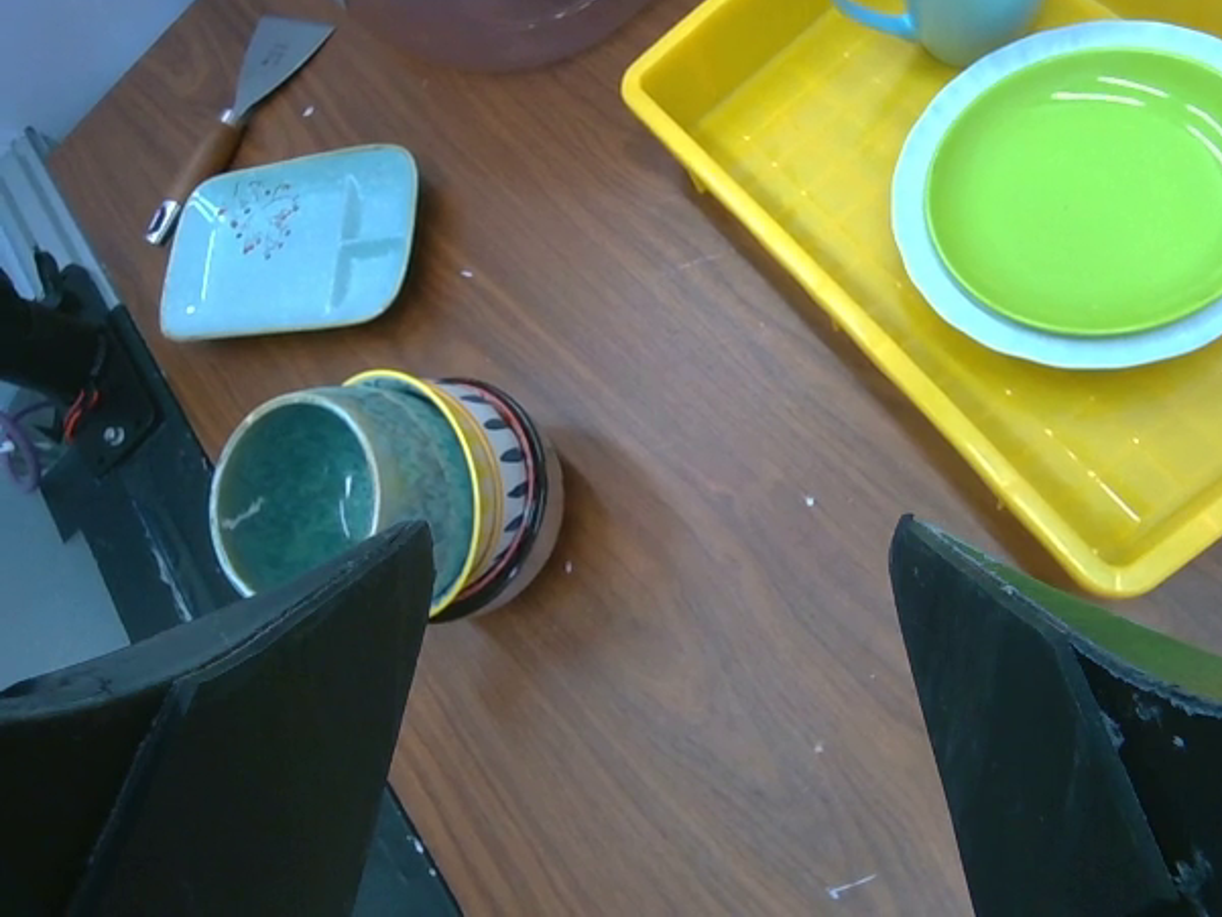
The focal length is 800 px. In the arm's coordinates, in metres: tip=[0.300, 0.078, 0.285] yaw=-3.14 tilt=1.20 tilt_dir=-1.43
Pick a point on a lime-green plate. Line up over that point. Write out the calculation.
Lime-green plate: at (1109, 186)
Where the gripper would land: (839, 633)
Gap right in the image ≈ 0.143 m
Gap up in the image ≈ 0.202 m
Image right, in the arm's axes = (cos(yaw), sin(yaw)) = (cos(-3.14), sin(-3.14)) = (-1.000, -0.002)
Image up, in the arm's axes = (-sin(yaw), cos(yaw)) = (0.002, -1.000)
Move = gap right * image right + gap up * image up = 0.143 * (-1.000, -0.002) + 0.202 * (0.002, -1.000) = (-0.143, -0.202) m
Target = tip + move = (0.300, 0.078) + (-0.143, -0.202) = (0.157, -0.124) m
Length of the move = sqrt((-0.143)^2 + (-0.202)^2) = 0.247 m
Lined up already (within 0.02 m)? 0.247 >= 0.02, so no
